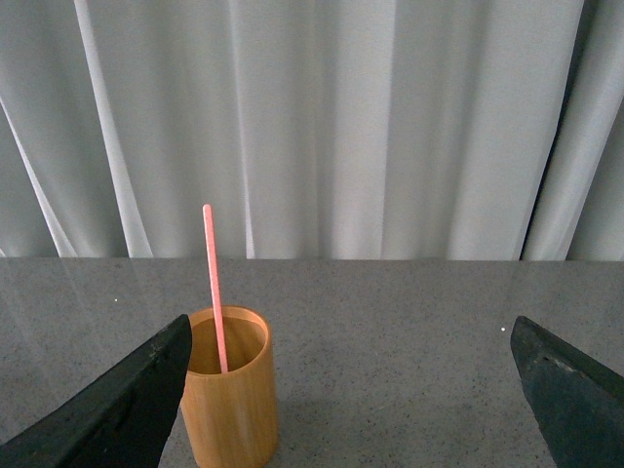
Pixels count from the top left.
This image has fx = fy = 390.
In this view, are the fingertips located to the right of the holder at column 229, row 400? yes
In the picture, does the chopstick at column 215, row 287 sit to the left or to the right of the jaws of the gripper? left
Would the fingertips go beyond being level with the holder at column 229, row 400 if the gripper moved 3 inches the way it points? no
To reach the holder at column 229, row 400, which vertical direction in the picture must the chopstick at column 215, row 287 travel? down
